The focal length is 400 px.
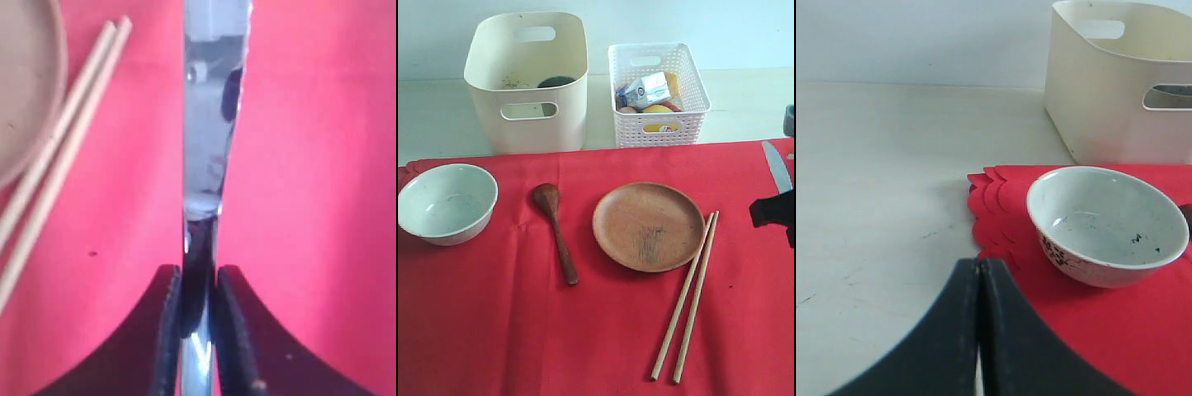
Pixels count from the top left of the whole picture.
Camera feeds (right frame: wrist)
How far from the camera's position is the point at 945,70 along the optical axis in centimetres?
63.4

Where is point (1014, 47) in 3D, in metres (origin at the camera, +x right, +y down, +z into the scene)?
(0.032, -0.230, 0.614)

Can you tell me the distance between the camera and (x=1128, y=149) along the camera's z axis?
17.09 inches

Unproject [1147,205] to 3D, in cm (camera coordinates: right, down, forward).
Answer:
(12.5, 0.6, 33.9)

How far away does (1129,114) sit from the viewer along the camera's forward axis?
1.332 feet

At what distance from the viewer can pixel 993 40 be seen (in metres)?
0.606

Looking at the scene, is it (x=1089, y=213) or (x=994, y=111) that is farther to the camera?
(x=994, y=111)

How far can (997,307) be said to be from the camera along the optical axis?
0.292 feet

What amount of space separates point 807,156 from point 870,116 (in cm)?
11.3

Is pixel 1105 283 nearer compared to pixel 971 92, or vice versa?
pixel 1105 283

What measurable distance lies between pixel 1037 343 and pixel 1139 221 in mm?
290

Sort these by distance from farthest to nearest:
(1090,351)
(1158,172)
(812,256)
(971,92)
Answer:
(971,92)
(1158,172)
(812,256)
(1090,351)

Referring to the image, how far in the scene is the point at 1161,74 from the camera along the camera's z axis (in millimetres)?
374

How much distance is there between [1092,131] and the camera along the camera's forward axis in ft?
1.433

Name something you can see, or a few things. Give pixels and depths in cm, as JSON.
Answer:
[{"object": "pale bowl", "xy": [1106, 223], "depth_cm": 36.1}, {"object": "cream bin", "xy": [1146, 82], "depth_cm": 38.1}]

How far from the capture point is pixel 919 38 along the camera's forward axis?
602mm

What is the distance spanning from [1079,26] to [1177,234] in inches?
15.40

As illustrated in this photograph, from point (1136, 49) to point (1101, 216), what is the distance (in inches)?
12.93
